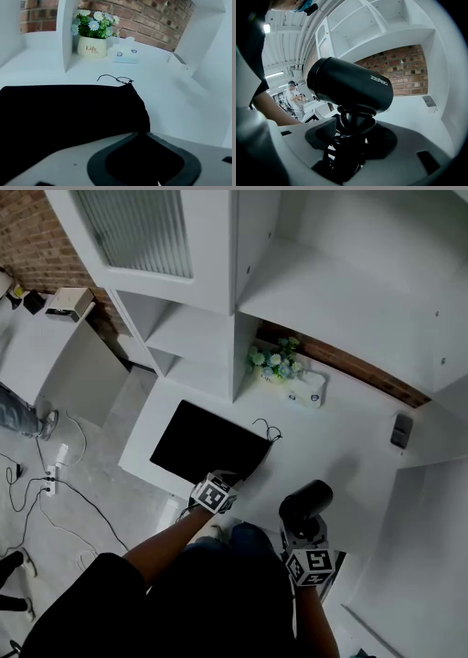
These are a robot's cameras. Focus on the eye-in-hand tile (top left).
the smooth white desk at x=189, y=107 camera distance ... 23.6 cm.
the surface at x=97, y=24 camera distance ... 26.9 cm.
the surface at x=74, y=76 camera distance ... 25.6 cm.
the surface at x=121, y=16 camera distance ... 40.8 cm.
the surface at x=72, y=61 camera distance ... 31.0 cm.
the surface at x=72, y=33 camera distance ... 27.2 cm.
